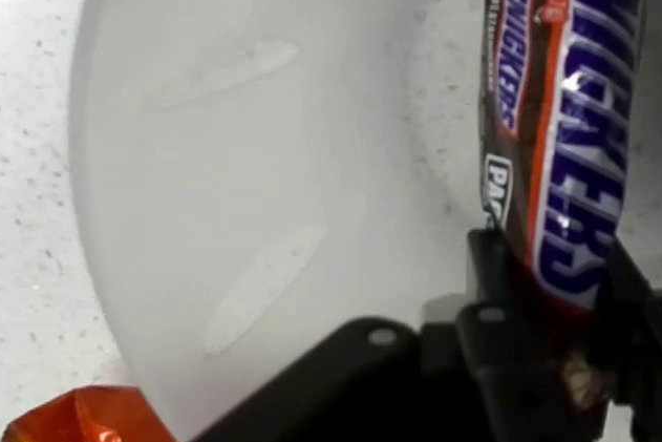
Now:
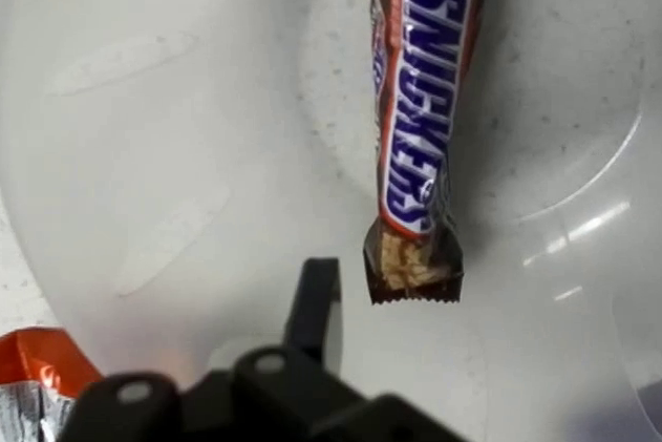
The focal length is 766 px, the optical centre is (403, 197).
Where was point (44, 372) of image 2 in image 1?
[105, 438]
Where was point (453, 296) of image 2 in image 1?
moved
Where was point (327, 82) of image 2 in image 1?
[441, 100]
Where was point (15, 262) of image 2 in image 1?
[73, 311]
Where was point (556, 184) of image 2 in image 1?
out of view
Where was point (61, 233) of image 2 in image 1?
[146, 279]
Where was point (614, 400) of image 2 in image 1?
out of view
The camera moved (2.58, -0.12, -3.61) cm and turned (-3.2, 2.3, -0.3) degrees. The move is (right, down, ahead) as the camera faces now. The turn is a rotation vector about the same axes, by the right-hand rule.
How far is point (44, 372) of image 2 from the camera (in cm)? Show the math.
Match in image 1: (105, 438)
Lens distortion: small
With the camera's turn undone = (105, 438) rotated by (3.2, -2.3, 0.3) degrees = (73, 394)
Shift in x = 73 − 44 = 29 px
Pixels from centre = 73 − 403 = -330 px
Depth = (focal length × move right − pixels from centre × move ahead) / shift = (766 × 2.58 − (-330) × (-3.61)) / 29 = (1976.28 − 1191.3) / 29 = 784.98 / 29 = 27.1 cm
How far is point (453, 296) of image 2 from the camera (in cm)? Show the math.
Match in image 1: it moved, so can't triangulate
Depth ≈ 24.0 cm
